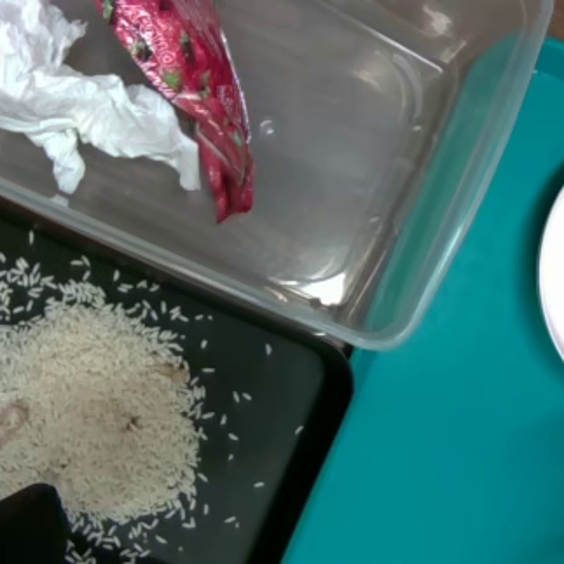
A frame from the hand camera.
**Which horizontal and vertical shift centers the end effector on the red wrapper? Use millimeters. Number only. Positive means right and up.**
-86, 77

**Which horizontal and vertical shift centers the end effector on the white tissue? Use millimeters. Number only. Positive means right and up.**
-143, 48

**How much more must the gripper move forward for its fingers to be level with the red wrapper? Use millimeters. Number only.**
245

